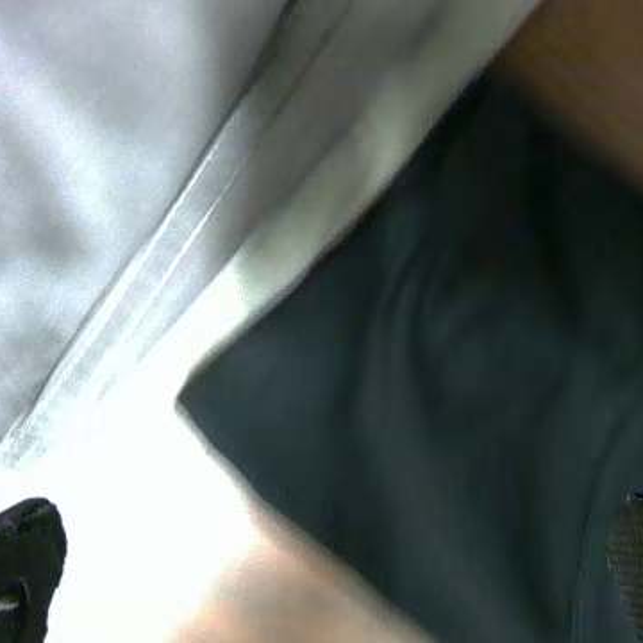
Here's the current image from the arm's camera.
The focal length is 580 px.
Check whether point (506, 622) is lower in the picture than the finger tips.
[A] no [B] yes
[B]
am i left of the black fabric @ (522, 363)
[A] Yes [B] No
[A]
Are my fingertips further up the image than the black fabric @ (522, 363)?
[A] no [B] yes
[A]
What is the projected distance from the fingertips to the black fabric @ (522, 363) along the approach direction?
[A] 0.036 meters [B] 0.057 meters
[B]
